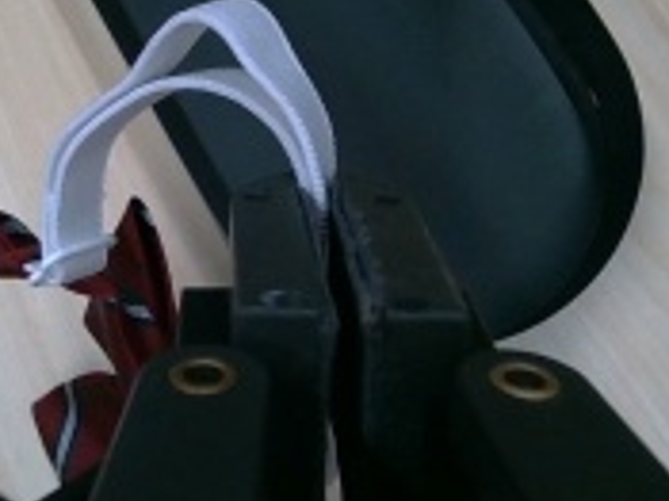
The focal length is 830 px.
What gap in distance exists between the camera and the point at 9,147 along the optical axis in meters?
0.304

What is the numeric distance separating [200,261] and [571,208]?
139 mm

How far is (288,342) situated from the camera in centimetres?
7.8

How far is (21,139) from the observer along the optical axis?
1.001ft

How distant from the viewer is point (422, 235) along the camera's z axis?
0.091 meters

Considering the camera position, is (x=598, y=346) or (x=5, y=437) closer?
(x=5, y=437)

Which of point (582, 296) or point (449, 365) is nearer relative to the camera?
point (449, 365)

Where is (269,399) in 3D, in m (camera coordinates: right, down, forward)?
(-0.006, 0.012, 0.069)

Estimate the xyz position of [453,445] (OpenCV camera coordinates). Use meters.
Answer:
(0.009, 0.016, 0.072)

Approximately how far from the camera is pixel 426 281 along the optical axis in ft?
0.267

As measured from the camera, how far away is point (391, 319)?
76mm

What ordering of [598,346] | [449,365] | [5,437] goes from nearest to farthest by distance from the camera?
1. [449,365]
2. [5,437]
3. [598,346]

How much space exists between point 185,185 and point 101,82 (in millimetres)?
53

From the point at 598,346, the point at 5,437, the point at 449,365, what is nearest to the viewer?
the point at 449,365

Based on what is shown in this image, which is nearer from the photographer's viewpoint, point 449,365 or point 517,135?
point 449,365

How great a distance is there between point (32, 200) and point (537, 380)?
0.264m

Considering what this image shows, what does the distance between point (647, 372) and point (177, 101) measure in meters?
0.198

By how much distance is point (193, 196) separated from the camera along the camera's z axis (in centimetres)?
30.9

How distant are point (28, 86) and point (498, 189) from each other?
0.184 meters

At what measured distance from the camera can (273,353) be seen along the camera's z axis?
0.078 m

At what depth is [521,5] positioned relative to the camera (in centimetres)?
33.1

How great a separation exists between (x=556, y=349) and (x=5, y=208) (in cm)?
20.8

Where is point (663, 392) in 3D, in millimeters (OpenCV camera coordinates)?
(114, 49, 315)
